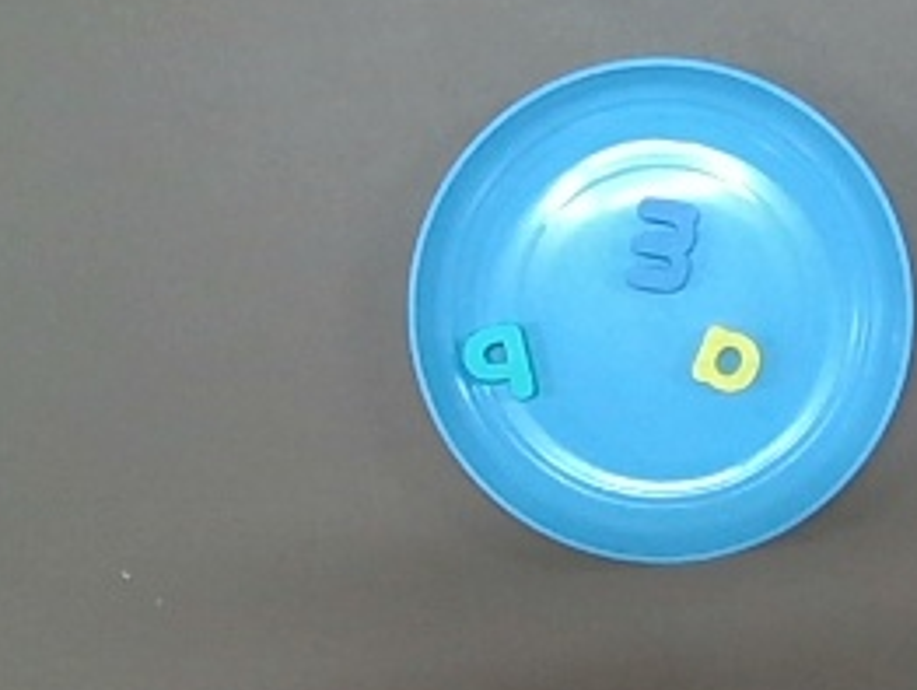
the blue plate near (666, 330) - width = 7.7 inches
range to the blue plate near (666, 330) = 21.6 inches
